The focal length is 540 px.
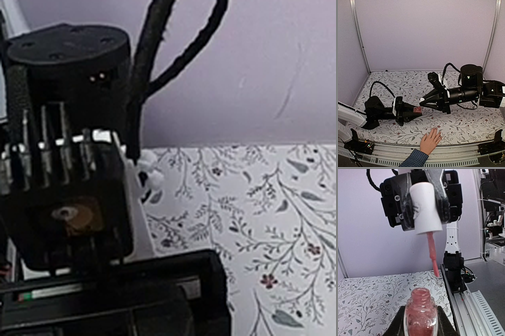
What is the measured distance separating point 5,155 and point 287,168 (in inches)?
23.88

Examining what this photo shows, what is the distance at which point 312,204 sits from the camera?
0.65 meters

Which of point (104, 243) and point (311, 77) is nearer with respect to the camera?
point (104, 243)

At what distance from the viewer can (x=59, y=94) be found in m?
0.23

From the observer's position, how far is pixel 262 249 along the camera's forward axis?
583 mm

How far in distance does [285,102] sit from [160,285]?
0.63 metres

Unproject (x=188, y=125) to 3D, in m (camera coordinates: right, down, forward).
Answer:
(0.030, -0.061, 0.782)

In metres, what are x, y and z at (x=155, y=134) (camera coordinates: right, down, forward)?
(-0.018, -0.048, 0.781)

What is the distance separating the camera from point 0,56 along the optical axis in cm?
30.3

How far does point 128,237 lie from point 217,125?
640 millimetres

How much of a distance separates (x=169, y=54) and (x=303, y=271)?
323 mm

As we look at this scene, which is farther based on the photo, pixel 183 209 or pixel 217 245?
pixel 183 209

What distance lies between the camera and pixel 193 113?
77.2 cm

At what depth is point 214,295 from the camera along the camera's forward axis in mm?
205

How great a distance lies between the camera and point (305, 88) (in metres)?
0.78

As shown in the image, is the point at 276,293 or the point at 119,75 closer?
the point at 119,75

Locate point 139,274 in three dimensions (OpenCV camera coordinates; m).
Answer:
(-0.010, 0.040, 0.201)

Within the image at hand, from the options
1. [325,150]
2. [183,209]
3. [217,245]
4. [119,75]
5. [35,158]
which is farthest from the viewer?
[325,150]

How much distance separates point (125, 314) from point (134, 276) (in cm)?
2.0

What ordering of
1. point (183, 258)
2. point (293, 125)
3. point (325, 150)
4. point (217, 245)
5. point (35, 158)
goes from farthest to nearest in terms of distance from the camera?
point (293, 125)
point (325, 150)
point (217, 245)
point (183, 258)
point (35, 158)

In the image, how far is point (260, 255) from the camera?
0.58 meters

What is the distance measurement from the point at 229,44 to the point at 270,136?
17.2 cm

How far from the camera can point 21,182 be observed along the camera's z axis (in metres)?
0.13
